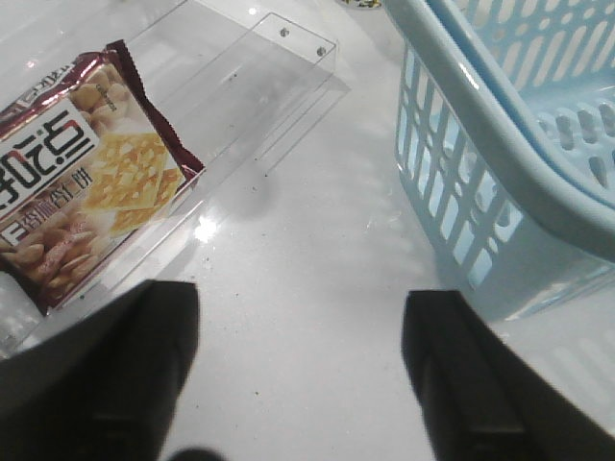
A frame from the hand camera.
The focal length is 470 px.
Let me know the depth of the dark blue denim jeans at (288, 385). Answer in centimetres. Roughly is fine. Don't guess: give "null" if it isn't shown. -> null
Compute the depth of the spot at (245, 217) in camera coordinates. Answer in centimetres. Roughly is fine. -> About 37cm.
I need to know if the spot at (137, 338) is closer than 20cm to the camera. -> Yep.
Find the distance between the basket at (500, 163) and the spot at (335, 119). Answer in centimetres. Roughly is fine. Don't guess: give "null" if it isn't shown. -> About 26cm.
